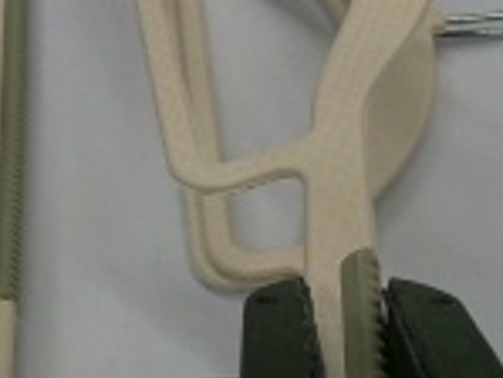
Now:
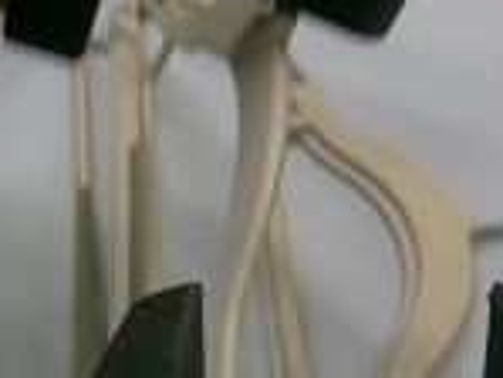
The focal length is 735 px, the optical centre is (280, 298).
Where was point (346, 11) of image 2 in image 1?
moved
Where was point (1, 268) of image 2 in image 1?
out of view
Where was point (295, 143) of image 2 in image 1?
out of view
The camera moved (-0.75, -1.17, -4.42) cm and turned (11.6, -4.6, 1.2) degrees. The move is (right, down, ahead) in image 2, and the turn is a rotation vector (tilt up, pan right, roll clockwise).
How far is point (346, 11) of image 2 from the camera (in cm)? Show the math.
Match in image 1: it moved, so can't triangulate
Depth by eye ~ 16.8 cm
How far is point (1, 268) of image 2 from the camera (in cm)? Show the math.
Match in image 1: out of view, so can't triangulate
Depth by eye ~ 27.9 cm
